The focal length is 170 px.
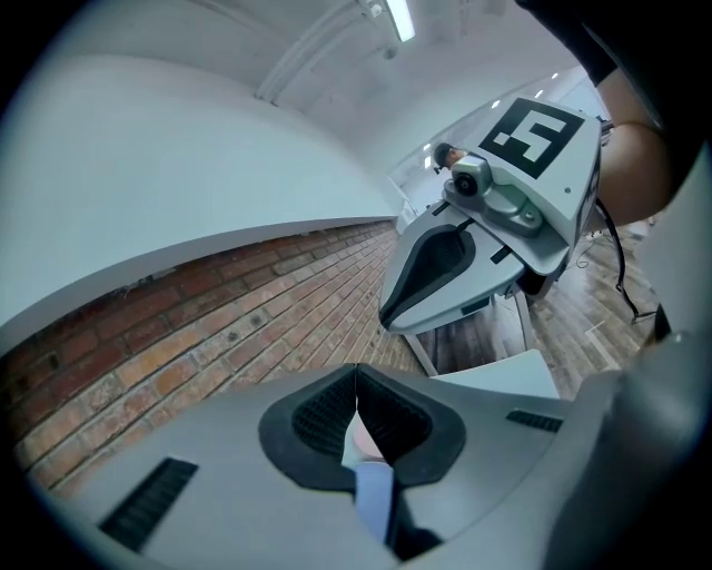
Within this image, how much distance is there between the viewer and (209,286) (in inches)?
16.60

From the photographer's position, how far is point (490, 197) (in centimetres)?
9.0

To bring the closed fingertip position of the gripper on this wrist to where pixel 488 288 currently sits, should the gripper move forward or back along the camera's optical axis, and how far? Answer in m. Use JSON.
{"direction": "back", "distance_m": 0.022}

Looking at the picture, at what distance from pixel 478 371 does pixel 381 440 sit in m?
0.508

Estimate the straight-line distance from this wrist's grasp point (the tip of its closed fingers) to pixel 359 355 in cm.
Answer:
74.5

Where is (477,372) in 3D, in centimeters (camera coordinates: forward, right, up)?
(40.2, 36.5, -26.4)

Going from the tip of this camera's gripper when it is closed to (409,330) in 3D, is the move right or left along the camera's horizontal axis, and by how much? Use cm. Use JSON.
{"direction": "right", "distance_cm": 3.3}

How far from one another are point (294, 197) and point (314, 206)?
0.118m

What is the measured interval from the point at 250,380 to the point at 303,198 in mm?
775

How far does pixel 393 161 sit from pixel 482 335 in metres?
2.972

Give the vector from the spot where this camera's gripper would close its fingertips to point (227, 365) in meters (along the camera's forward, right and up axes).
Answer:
(0.266, -0.360, -0.174)

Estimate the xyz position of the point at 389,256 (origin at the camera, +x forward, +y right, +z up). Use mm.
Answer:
(1850, 393, 302)

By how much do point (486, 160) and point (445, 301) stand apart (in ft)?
0.344

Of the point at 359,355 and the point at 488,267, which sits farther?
the point at 359,355

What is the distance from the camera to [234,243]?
1.530ft

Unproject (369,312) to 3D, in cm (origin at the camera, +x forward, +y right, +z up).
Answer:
(103.4, 9.4, -17.8)

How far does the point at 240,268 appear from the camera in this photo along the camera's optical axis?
525 millimetres

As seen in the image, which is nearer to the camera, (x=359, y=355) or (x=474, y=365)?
(x=359, y=355)

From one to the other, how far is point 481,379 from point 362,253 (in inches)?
44.49

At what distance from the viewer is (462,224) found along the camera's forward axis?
112 mm

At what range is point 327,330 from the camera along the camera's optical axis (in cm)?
71.5

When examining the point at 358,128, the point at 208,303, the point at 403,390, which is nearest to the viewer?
the point at 403,390

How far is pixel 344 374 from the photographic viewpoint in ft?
0.303

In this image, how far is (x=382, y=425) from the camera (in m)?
0.080

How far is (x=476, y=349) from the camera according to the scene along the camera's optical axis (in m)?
1.388

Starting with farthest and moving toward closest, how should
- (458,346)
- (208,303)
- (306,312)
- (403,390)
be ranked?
1. (458,346)
2. (306,312)
3. (208,303)
4. (403,390)

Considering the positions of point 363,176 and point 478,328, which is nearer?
point 478,328
